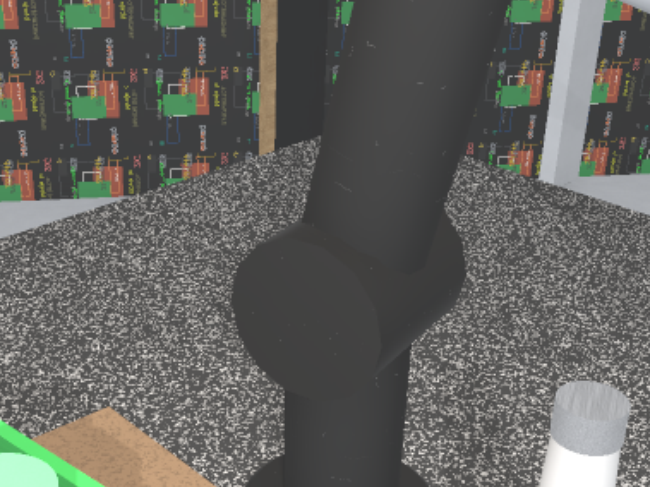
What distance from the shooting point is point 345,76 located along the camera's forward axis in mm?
543

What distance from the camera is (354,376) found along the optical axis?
1.892 feet

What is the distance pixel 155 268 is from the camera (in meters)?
1.056

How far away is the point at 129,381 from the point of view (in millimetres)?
867
